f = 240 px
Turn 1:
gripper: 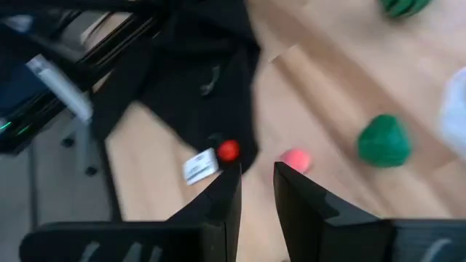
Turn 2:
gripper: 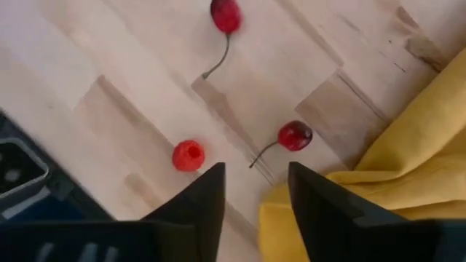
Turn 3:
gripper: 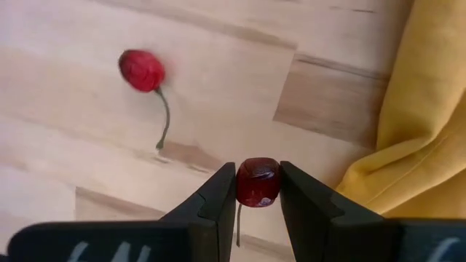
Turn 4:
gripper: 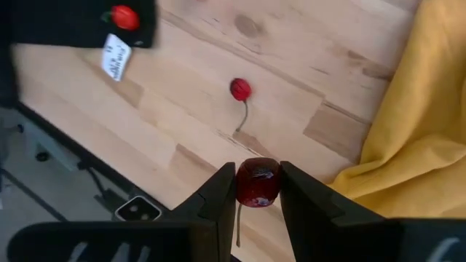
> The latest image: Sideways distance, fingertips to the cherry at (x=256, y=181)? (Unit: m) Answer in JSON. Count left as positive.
{"left_m": 0.002}
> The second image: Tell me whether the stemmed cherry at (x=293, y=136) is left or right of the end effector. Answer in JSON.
{"answer": "right"}
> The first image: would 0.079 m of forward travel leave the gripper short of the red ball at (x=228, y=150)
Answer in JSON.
{"answer": true}
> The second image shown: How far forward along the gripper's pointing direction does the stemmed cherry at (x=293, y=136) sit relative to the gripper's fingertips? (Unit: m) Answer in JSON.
{"answer_m": 0.046}
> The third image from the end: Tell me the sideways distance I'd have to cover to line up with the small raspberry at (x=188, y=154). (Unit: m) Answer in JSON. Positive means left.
{"left_m": 0.044}
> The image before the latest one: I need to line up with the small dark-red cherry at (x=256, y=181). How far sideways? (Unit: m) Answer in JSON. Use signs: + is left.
{"left_m": 0.002}
